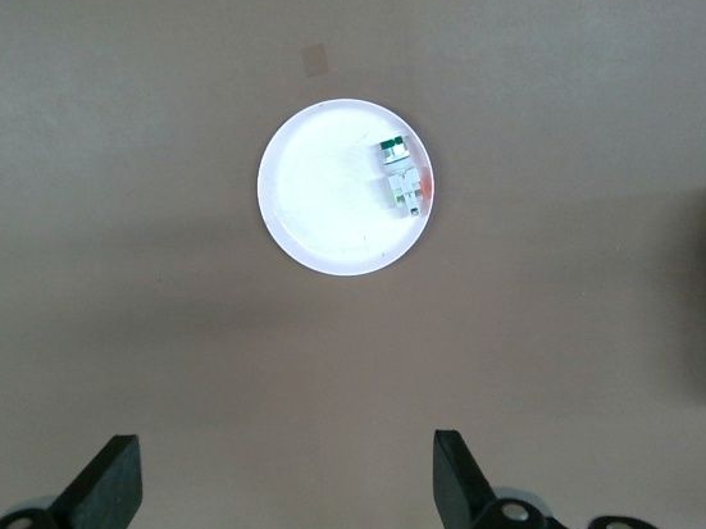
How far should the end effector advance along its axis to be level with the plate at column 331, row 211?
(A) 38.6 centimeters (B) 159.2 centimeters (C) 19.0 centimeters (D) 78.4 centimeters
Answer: (A)
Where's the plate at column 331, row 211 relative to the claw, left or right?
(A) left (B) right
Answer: (B)
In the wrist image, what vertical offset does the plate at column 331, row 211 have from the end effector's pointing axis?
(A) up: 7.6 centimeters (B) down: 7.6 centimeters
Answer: (A)
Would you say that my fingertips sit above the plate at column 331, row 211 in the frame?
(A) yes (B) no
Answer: (B)
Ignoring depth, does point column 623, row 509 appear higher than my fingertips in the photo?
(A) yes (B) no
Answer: (B)
